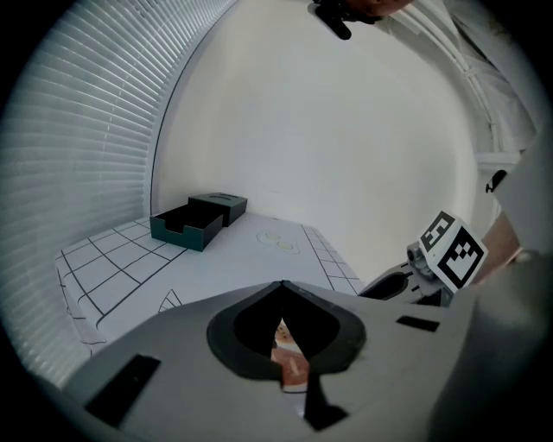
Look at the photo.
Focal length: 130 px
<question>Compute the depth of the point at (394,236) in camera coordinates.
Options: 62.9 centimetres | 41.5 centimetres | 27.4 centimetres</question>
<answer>62.9 centimetres</answer>
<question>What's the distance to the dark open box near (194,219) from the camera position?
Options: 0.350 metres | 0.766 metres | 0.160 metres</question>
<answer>0.350 metres</answer>
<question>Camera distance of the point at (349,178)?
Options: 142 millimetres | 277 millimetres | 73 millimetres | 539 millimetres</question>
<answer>539 millimetres</answer>
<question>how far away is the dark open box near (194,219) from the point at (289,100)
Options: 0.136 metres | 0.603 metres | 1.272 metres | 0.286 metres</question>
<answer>0.603 metres</answer>
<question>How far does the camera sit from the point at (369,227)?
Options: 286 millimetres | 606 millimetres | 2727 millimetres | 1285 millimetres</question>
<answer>606 millimetres</answer>
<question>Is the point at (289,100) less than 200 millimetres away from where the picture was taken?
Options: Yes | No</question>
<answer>No</answer>
